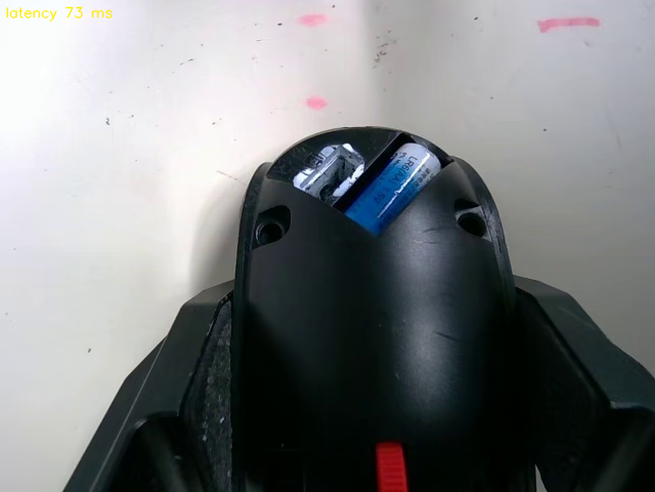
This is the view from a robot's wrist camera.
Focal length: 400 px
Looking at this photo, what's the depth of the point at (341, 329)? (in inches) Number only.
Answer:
3.0
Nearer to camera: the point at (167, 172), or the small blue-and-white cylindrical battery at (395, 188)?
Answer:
small blue-and-white cylindrical battery at (395, 188)
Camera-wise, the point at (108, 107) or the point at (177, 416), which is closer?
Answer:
point at (177, 416)
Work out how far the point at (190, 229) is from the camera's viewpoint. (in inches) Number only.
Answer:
4.7
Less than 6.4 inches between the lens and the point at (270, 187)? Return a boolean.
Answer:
True
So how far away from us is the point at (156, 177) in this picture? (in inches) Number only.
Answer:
4.9
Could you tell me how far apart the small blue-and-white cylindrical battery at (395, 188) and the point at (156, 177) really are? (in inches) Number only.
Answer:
3.1
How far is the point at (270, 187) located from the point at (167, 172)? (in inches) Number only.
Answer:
2.0
